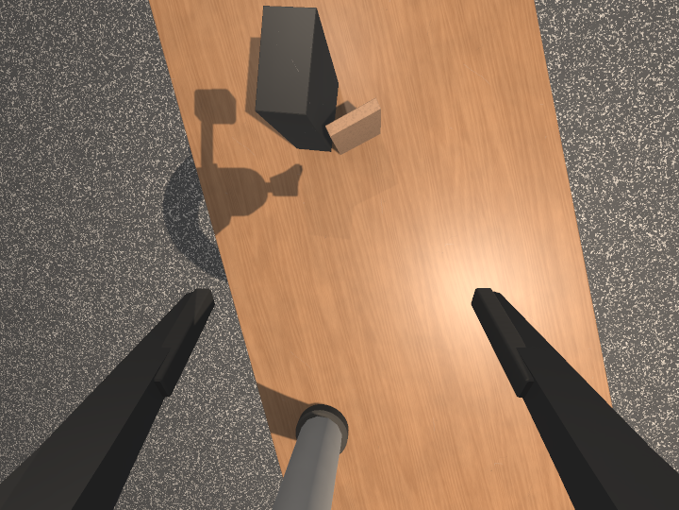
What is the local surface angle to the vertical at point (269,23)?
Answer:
approx. 90 degrees
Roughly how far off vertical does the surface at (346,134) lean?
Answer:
approx. 0 degrees
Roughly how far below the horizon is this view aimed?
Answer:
approx. 81 degrees
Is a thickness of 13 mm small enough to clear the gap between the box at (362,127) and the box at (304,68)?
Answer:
no
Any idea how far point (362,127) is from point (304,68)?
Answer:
approx. 117 mm
